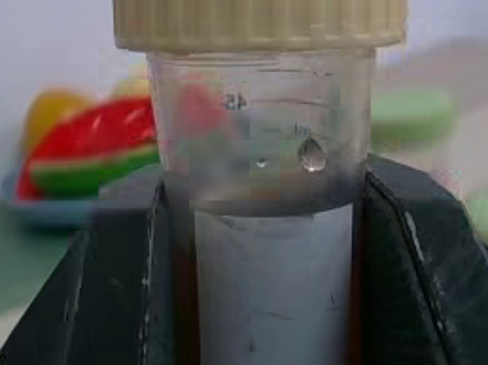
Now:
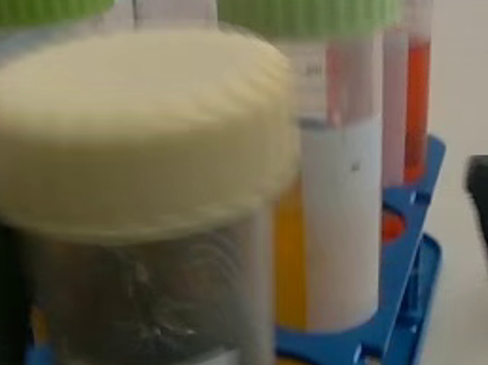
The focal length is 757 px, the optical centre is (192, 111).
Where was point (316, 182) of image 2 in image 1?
out of view
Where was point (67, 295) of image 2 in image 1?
on the gripper
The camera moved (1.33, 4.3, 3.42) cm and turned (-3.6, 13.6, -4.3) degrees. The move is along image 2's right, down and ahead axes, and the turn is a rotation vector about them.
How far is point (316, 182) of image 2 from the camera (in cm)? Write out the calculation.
Same point in image 1: out of view, so can't triangulate
Depth ≈ 14.5 cm
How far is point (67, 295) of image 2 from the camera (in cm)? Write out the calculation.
Same point in image 1: it moves with the camera, so can't triangulate
Depth ≈ 7.6 cm
